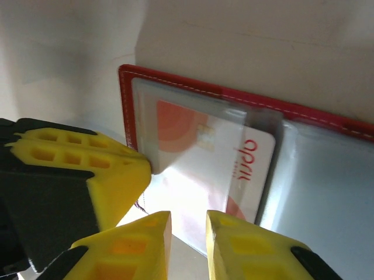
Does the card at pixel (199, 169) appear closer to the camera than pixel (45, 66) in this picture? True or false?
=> True.
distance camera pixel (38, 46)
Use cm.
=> 17.5cm.
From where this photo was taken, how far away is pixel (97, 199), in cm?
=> 10.1cm.
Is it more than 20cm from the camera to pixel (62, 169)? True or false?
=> False.
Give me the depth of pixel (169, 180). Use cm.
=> 12.8cm.
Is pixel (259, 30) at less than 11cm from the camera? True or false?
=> True.
